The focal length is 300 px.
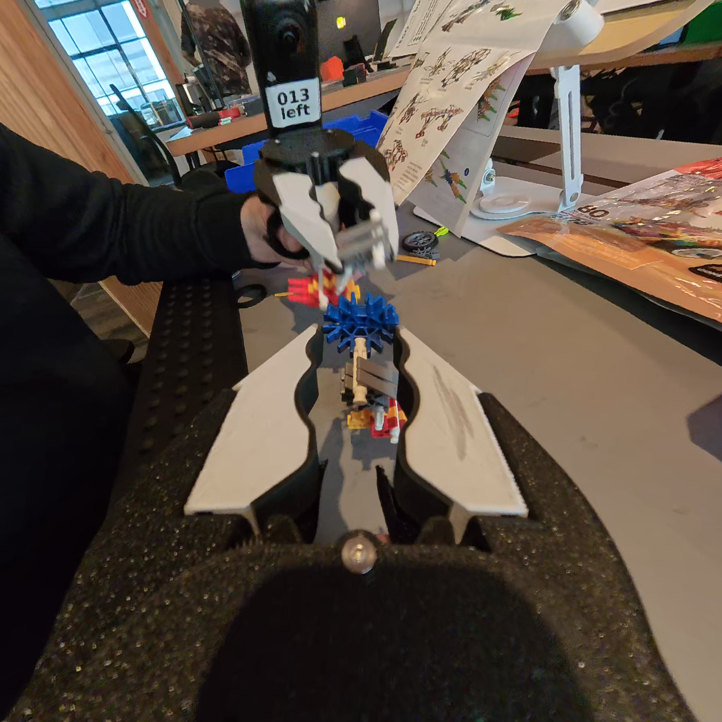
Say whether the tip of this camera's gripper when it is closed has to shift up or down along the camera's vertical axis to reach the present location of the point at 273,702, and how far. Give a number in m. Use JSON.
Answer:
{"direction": "down", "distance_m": 0.057}

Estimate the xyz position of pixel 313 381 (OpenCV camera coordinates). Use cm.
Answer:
(-1.6, 0.7, 10.3)

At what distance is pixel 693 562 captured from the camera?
5.28 inches

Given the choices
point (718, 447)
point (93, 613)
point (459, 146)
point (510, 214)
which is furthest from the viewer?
point (510, 214)

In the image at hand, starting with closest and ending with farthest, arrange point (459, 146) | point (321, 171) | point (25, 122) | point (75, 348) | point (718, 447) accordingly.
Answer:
point (718, 447) → point (321, 171) → point (75, 348) → point (459, 146) → point (25, 122)

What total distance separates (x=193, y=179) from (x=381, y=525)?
2.064 feet

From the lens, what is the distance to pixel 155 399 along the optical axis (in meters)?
0.252

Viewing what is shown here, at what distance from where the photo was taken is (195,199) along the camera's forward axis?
1.176ft

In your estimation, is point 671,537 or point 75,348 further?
point 75,348

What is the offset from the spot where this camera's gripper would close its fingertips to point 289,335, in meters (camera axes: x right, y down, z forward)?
(-0.075, -0.012, 0.162)

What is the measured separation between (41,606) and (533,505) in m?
0.291

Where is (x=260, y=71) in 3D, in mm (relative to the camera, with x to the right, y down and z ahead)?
(-67, -195, 204)

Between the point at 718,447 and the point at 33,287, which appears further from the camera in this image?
the point at 33,287

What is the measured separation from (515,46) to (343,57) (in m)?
5.961

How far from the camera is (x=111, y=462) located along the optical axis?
23.6 cm

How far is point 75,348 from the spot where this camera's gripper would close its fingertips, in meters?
0.270

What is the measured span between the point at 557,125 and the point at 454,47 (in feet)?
8.576

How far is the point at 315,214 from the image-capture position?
7.28 inches

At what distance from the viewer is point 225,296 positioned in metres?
0.366

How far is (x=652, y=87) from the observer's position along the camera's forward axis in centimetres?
140.2

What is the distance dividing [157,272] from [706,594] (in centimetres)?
53.9

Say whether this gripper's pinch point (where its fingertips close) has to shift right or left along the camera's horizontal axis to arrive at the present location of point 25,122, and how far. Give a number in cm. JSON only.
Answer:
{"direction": "left", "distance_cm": 63.5}

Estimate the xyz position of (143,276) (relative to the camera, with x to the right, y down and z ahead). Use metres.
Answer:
(-0.291, -0.112, 0.404)

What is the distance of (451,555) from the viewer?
0.051 metres

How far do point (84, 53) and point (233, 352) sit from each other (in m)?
6.996

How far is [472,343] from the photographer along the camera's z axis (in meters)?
0.254

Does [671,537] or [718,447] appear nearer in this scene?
[671,537]
